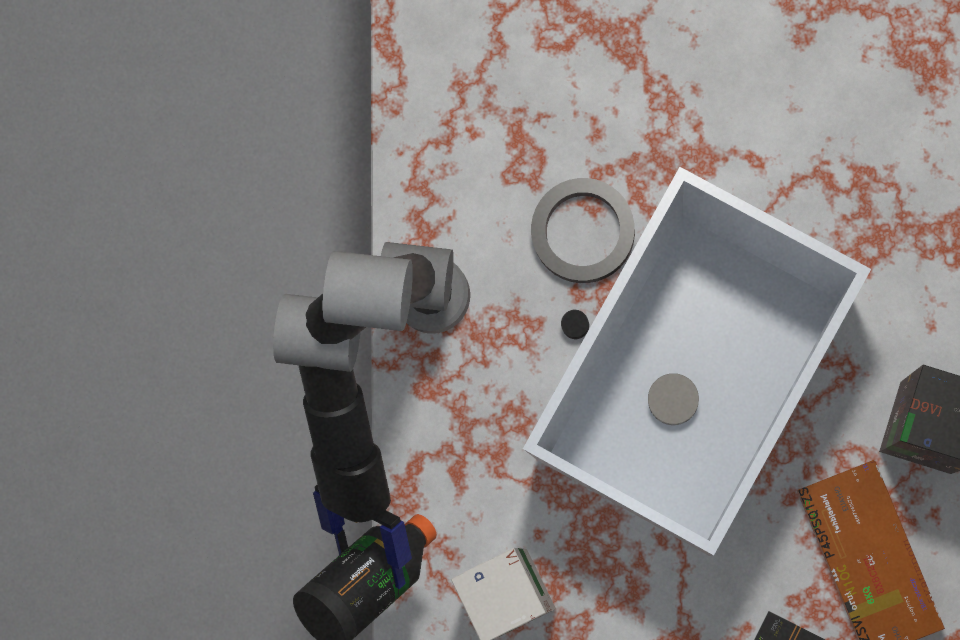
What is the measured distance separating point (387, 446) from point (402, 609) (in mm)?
167

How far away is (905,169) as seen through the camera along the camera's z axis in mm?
2301

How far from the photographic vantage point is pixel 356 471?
1991 mm

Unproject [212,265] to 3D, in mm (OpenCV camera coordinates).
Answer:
(-356, -73, 3007)

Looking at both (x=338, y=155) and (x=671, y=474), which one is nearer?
(x=671, y=474)

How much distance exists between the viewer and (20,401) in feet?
9.871

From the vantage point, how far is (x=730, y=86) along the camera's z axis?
2325 mm

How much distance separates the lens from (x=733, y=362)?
229.2 centimetres

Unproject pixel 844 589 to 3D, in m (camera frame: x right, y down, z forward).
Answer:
(0.361, 0.267, 2.235)

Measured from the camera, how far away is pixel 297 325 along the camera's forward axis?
1904 millimetres

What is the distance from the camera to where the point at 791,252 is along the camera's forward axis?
216.1 cm

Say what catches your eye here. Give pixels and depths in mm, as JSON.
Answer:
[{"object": "cap", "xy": [575, 324], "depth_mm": 2289}]

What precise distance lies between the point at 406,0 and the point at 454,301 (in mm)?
328

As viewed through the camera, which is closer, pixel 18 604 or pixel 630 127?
pixel 630 127

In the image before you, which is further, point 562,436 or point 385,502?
point 562,436

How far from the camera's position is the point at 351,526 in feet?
9.693

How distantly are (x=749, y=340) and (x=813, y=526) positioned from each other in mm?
199

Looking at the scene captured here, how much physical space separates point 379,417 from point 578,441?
206 millimetres
